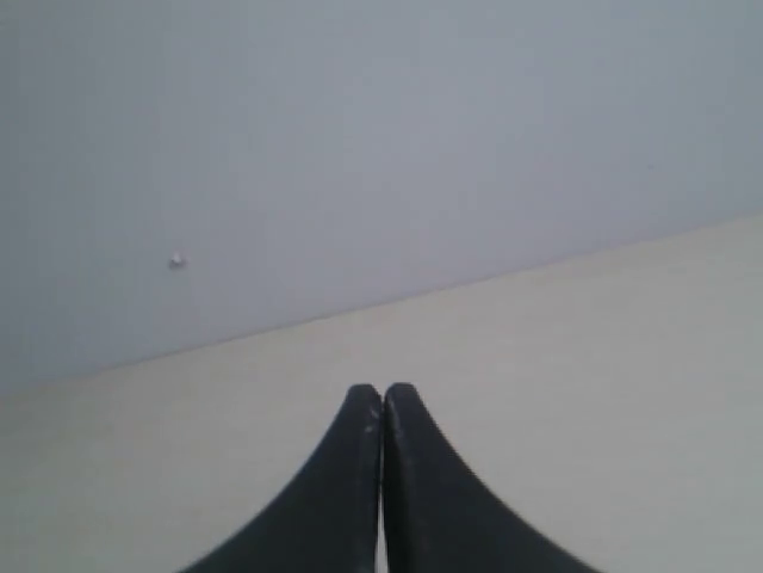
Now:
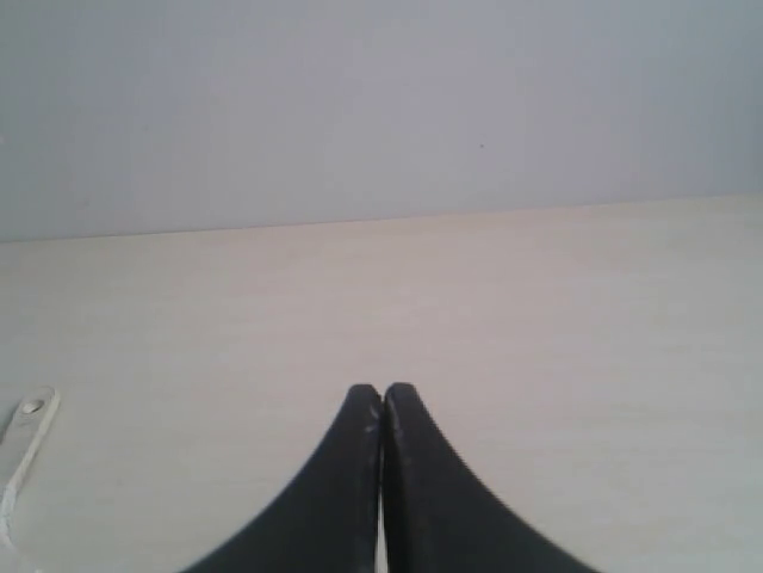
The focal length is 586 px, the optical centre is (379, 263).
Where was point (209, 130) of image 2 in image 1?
[374, 216]
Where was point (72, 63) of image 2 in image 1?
[248, 185]
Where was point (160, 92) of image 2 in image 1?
[325, 192]
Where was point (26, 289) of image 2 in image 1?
[245, 394]
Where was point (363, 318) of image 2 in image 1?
[568, 396]
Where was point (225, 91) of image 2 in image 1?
[384, 178]
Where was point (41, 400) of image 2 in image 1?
hidden
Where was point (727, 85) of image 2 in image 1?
out of view
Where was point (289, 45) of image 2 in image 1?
[437, 122]
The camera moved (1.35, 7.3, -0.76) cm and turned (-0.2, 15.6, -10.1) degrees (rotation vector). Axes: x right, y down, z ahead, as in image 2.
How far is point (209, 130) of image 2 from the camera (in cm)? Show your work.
Same point in image 1: (374, 216)
Lens distortion: small
Corrected for the turn = (374, 216) rotated by (0.2, -15.6, 10.1) degrees = (220, 197)
Disparity in y = 197 − 130 = 67 px
Pixels from centre = 197 − 263 = -66 px
Depth = (focal length × move down − pixels from centre × move ahead) ÷ disparity = (586 × 7.3 − (-66) × (-0.76)) ÷ 67 = (4277.8 − 50.16) ÷ 67 = 4227.64 ÷ 67 = 63.1 cm
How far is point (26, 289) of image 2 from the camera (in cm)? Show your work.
Same point in image 1: (245, 394)
Lens distortion: small
Corrected for the turn = (245, 394) rotated by (0.2, -15.6, 10.1) degrees = (38, 363)
Disparity in y = 363 − 289 = 74 px
Pixels from centre = 363 − 263 = 100 px
Depth = (focal length × move down − pixels from centre × move ahead) ÷ disparity = (586 × 7.3 − 100 × (-0.76)) ÷ 74 = (4277.8 − (-76)) ÷ 74 = 4353.8 ÷ 74 = 58.8 cm
